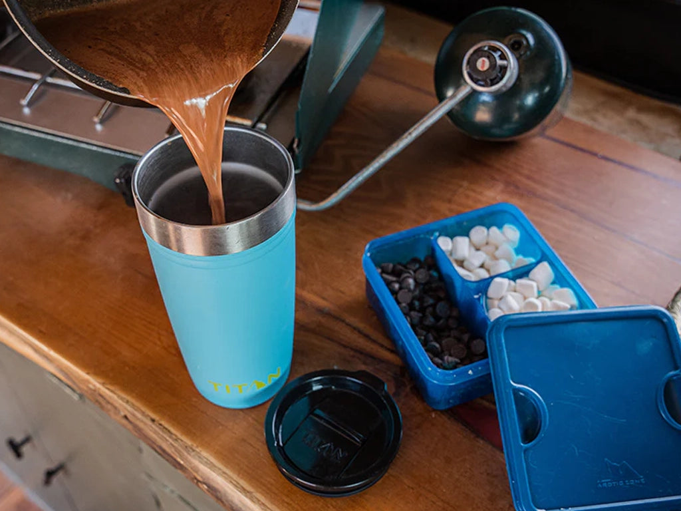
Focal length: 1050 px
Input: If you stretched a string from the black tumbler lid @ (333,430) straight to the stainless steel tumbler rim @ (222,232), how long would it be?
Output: 17 centimeters.
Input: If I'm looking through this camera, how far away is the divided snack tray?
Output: 73 centimeters.
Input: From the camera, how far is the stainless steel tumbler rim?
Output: 57 centimeters.
